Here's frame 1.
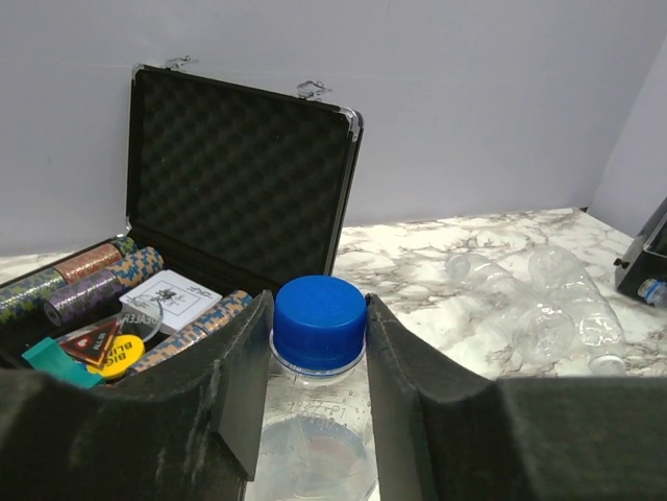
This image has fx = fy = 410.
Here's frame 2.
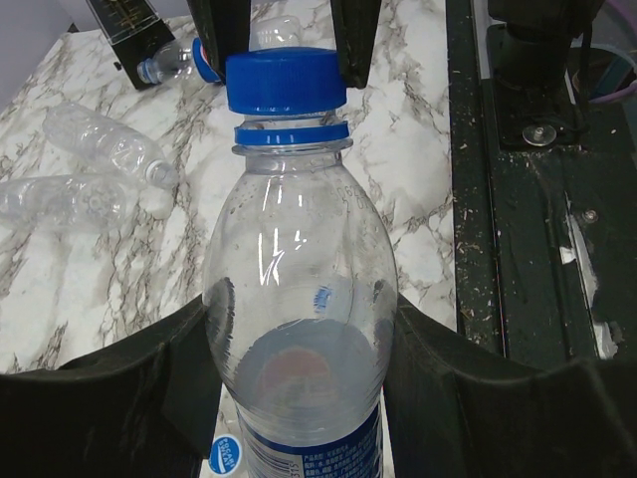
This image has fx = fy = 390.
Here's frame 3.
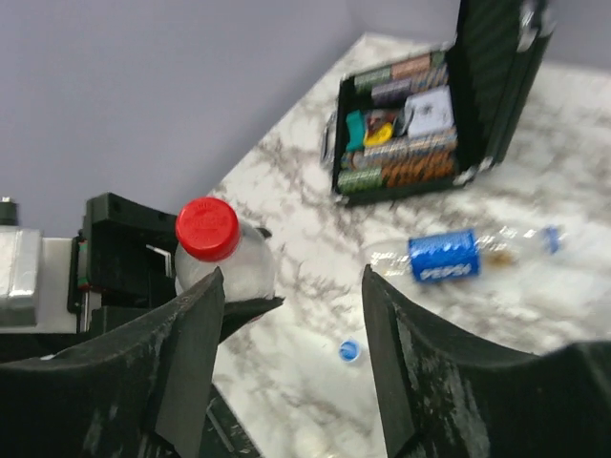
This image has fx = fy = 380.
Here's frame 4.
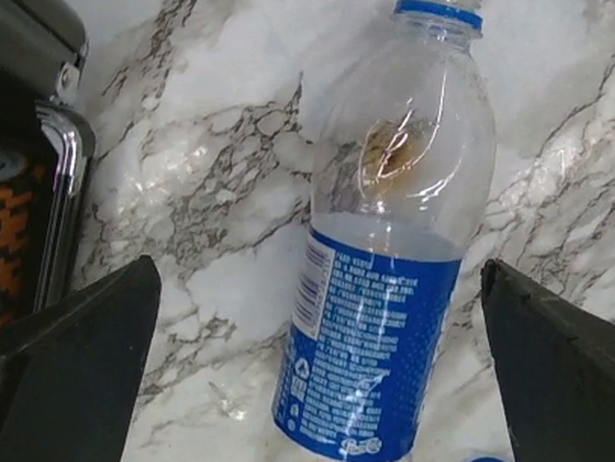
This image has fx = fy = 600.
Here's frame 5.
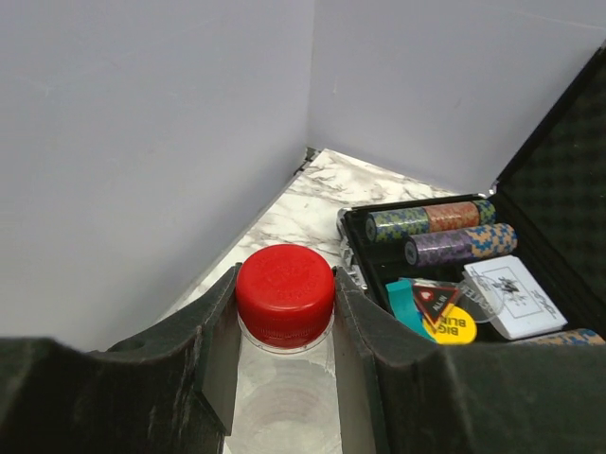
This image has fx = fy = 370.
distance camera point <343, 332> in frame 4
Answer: around 20 centimetres
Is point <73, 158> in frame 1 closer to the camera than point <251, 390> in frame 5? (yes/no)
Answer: no
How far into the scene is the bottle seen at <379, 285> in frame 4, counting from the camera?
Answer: around 19 centimetres
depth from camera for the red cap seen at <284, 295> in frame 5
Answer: around 12 centimetres
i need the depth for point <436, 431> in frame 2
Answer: around 7 centimetres
